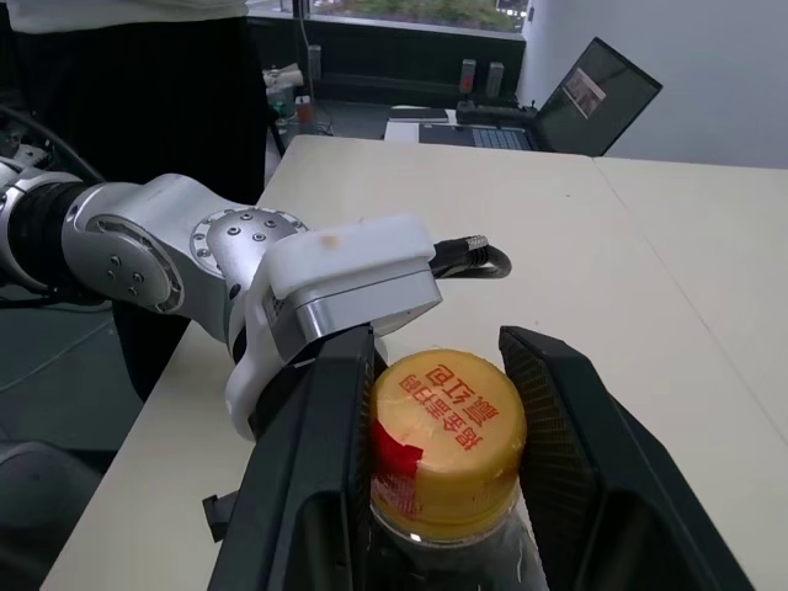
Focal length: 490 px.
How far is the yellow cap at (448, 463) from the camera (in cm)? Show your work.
Real size ≈ 3.2 cm
Opposite edges: (448, 350), (448, 541)
Size in the image = 541 - 350 = 191 px
Distance from the camera = focal length · real size / size in the image = 490 · 3.2 / 191 = 8.2 cm
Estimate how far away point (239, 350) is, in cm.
18.7
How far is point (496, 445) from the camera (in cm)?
7.6
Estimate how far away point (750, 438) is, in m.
0.293
